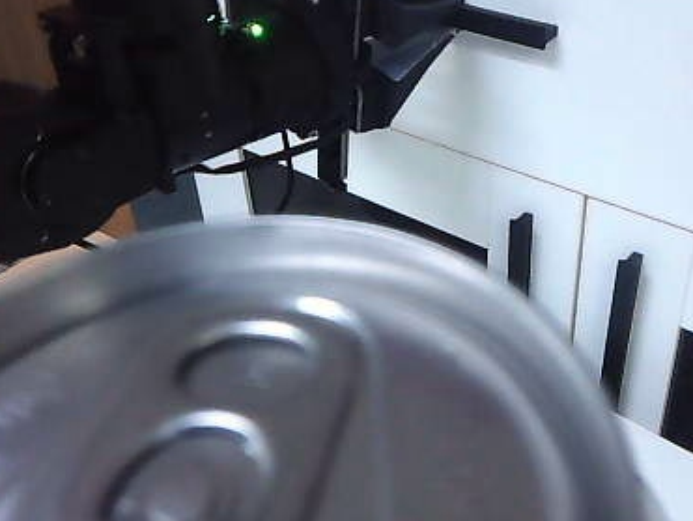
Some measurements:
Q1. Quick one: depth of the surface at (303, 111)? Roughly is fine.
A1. Around 17 inches.

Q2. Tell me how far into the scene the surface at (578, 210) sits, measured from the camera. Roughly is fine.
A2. Around 21 inches.

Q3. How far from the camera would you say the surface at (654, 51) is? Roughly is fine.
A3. Around 17 inches.

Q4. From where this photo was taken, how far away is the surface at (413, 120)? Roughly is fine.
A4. Around 23 inches.

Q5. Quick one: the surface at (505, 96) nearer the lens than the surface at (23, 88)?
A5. No.

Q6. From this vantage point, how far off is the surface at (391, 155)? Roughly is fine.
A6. Around 24 inches.

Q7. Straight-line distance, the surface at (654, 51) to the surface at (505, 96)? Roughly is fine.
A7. Around 4 inches.

